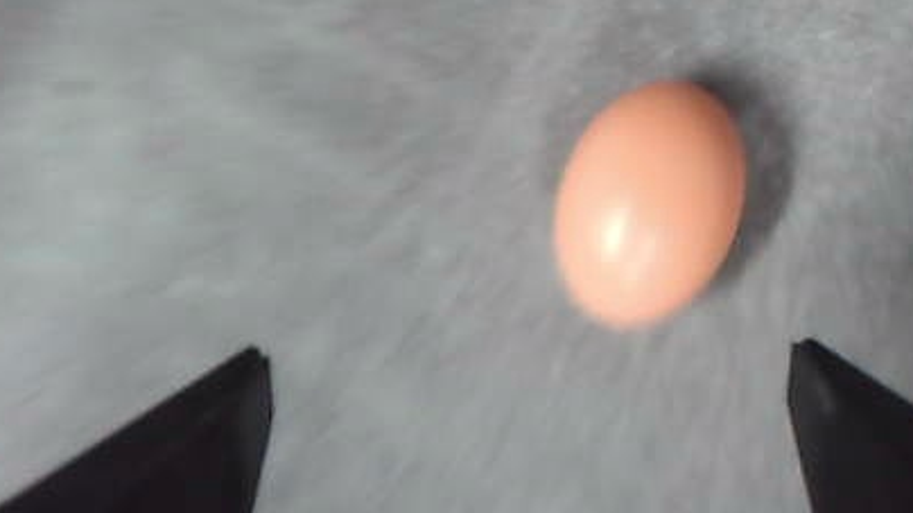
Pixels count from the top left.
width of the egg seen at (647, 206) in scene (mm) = 44
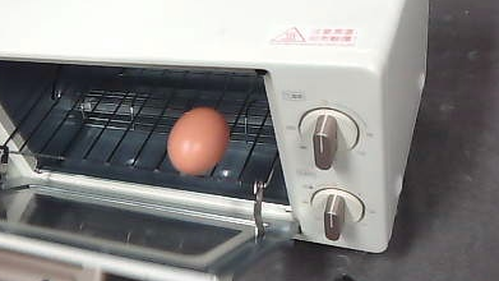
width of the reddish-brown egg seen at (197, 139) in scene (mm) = 44
